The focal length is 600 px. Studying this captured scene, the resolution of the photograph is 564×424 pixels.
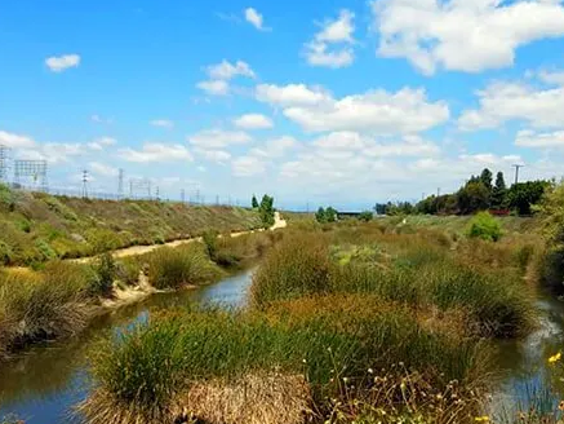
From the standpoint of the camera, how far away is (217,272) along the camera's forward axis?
30.3 metres

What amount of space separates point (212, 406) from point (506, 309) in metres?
9.80

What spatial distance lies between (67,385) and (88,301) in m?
8.06

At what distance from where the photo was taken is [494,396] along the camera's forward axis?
33.2 ft

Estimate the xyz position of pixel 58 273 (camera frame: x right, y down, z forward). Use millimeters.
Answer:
(-6592, 1818, 18280)

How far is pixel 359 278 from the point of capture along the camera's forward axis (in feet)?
50.7

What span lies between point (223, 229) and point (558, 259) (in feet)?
163

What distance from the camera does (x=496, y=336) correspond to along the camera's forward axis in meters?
15.6

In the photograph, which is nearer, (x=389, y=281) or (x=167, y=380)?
(x=167, y=380)

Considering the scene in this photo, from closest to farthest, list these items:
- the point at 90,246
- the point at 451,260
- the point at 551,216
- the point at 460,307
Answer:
1. the point at 460,307
2. the point at 451,260
3. the point at 551,216
4. the point at 90,246

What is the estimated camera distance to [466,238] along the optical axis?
37.4 metres

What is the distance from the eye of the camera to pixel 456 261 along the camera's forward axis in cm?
1974

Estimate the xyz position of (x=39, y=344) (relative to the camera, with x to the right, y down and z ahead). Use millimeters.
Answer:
(-5888, 3224, 15087)

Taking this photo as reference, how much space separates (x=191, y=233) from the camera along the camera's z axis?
6034cm

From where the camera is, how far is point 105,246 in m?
34.8

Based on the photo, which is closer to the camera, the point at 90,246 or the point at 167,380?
the point at 167,380

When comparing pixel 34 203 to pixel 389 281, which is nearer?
pixel 389 281

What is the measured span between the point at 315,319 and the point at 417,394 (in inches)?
86.7

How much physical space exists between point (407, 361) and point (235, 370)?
2.95 m

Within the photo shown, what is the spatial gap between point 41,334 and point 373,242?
15.6m

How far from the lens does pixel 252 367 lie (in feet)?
30.8

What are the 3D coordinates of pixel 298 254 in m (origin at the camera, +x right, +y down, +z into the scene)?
(0.50, 1.22, 17.34)

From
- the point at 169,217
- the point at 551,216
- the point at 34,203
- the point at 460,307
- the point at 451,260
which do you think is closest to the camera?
the point at 460,307
